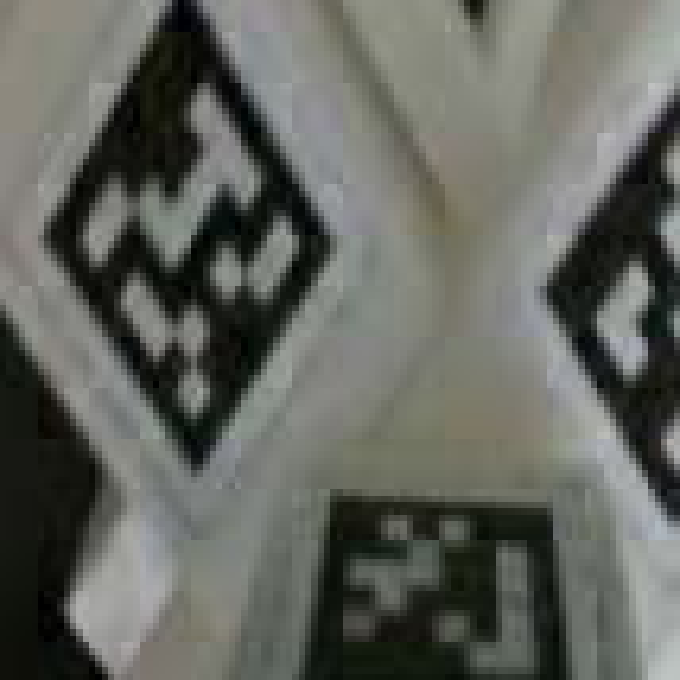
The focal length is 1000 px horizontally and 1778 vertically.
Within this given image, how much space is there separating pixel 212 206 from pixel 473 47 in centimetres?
2.8

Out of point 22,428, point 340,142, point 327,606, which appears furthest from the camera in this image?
point 22,428

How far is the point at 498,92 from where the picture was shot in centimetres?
10.2

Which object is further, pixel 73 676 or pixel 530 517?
pixel 73 676

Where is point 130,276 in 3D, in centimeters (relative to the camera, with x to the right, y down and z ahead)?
(-2.1, -0.4, 10.1)

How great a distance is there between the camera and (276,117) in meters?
0.097

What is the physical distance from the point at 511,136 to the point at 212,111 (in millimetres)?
30

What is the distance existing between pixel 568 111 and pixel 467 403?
20mm

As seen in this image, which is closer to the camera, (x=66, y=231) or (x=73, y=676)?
(x=66, y=231)

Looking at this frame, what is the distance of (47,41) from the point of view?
9.6 cm

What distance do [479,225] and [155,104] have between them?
3.3cm

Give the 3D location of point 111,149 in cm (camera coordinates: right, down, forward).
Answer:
(-2.2, -1.0, 9.8)

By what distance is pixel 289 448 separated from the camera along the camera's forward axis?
4.11 inches

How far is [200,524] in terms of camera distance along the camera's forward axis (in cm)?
10.7

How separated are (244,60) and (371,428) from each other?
25 millimetres

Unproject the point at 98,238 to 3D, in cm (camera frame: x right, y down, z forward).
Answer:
(-2.4, -0.6, 10.0)

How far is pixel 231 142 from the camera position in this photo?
98 millimetres

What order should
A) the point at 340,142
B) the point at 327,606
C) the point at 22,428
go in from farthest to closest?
1. the point at 22,428
2. the point at 340,142
3. the point at 327,606

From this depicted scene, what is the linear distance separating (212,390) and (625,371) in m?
0.042

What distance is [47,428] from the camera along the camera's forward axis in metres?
0.211

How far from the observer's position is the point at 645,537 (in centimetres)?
10.6

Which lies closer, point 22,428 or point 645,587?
point 645,587

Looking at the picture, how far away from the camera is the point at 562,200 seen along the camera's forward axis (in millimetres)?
99
